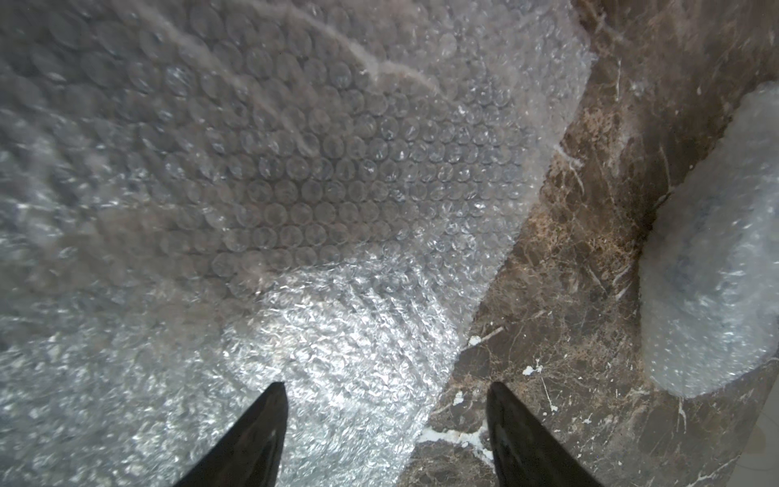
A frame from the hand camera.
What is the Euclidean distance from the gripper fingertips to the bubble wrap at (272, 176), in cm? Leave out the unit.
9.3
